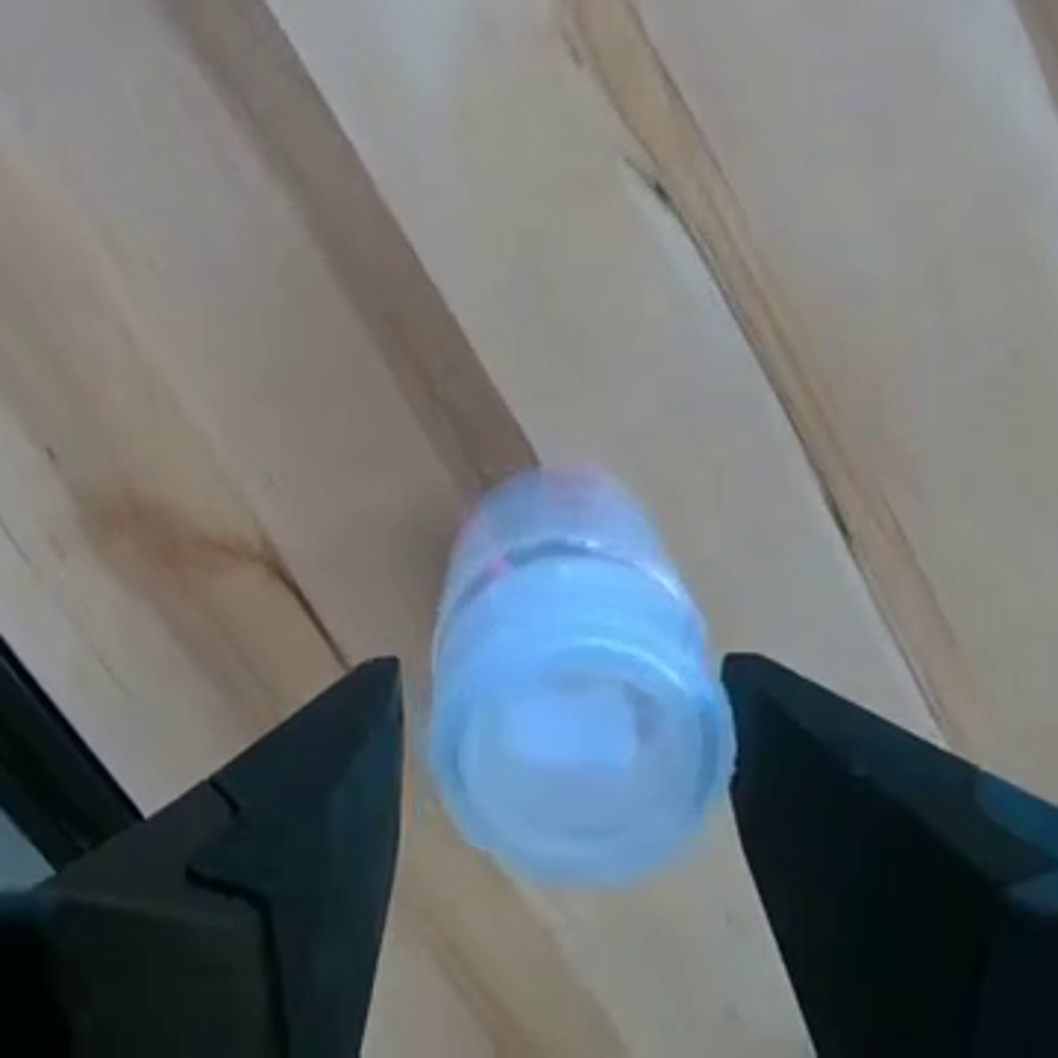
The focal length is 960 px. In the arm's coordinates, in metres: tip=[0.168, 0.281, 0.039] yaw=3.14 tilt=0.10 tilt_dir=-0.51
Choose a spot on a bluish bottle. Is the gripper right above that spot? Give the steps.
Bluish bottle: at (577, 733)
Going straight down, the gripper lands at: (578, 690)
Gap right in the image ≈ -0.001 m
Gap up in the image ≈ 0.007 m, ignoring height (the point only appears below the landing spot because of the viewpoint)
Image right, in the arm's axes = (cos(yaw), sin(yaw)) = (cos(3.14), sin(3.14)) = (-1.000, 0.002)
Image up, in the arm's axes = (-sin(yaw), cos(yaw)) = (-0.002, -1.000)
Move = gap right · image right + gap up · image up = -0.001 · (-1.000, 0.002) + 0.007 · (-0.002, -1.000) = (0.001, -0.007) m
Target = tip + move = (0.168, 0.281) + (0.001, -0.007) = (0.169, 0.274) m
Distance to move = √(0.001² + (-0.007)²) = 0.007 m
Lined up (within 0.02 m)? 0.007 < 0.02, so yes
